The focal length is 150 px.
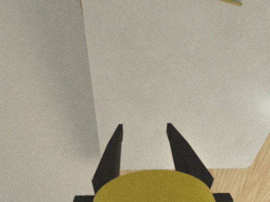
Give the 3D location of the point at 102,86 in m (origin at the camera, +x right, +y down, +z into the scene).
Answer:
(-0.053, -0.025, 0.256)

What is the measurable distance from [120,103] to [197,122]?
0.15 m

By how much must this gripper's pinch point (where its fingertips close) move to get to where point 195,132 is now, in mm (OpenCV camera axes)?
(111, 32, 132)

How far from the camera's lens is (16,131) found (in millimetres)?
1239

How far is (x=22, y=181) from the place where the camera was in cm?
154.6

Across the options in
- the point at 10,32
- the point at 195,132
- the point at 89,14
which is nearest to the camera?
the point at 89,14

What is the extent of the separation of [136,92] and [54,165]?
153.7 centimetres

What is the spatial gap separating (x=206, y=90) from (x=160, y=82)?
83 millimetres

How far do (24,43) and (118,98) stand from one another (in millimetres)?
971

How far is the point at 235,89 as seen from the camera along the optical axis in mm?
267

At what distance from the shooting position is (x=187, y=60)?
0.24 meters

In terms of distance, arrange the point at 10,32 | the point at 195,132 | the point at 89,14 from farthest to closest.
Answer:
the point at 10,32, the point at 195,132, the point at 89,14

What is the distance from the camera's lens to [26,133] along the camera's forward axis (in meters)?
1.25

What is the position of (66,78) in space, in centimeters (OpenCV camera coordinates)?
(-46.1, -14.9, 103.8)

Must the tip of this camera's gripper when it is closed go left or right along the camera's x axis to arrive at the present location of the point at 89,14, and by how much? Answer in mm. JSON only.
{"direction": "left", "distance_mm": 72}

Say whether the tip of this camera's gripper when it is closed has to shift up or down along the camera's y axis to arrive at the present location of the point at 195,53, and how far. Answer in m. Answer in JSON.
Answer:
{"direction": "up", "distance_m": 0.103}

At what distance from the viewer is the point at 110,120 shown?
29.0 cm

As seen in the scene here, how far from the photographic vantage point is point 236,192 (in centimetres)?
41.9

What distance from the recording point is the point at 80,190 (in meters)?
1.64

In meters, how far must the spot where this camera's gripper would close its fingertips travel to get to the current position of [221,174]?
0.32

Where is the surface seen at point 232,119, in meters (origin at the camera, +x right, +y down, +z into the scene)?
(0.188, 0.036, 0.298)

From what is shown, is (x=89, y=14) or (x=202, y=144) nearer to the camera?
(x=89, y=14)

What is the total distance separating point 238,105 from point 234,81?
0.05 metres

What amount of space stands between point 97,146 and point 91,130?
0.19 m

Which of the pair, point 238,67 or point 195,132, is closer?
point 238,67

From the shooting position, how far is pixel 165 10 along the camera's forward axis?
0.21 metres

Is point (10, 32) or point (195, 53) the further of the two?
point (10, 32)
